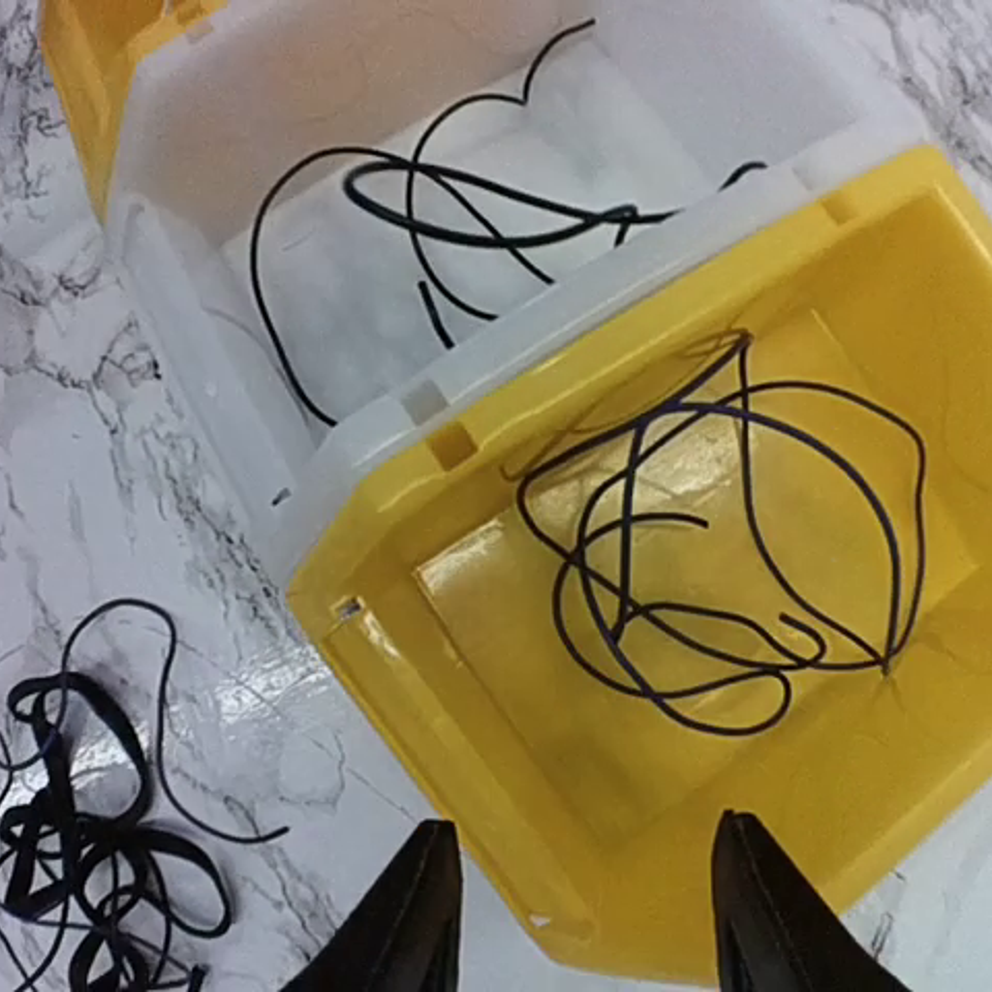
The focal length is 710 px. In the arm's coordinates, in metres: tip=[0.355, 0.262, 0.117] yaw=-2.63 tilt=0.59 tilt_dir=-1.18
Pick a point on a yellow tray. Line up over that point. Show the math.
Yellow tray: at (885, 290)
Where the gripper would land: (558, 723)
Offset right in the image ≈ 0.083 m
Offset up in the image ≈ 0.111 m
Image right, in the arm's axes = (cos(yaw), sin(yaw)) = (cos(-2.63), sin(-2.63)) = (-0.872, -0.490)
Image up, in the arm's axes = (-sin(yaw), cos(yaw)) = (0.490, -0.872)
Move = offset right * image right + offset up * image up = 0.083 * (-0.872, -0.490) + 0.111 * (0.490, -0.872) = (-0.018, -0.137) m
New position = tip + move = (0.355, 0.262) + (-0.018, -0.137) = (0.337, 0.125) m
Distance to move = sqrt((-0.018)^2 + (-0.137)^2) = 0.138 m
Lined up to begin with (within 0.02 m)? 0.138 >= 0.02, so no
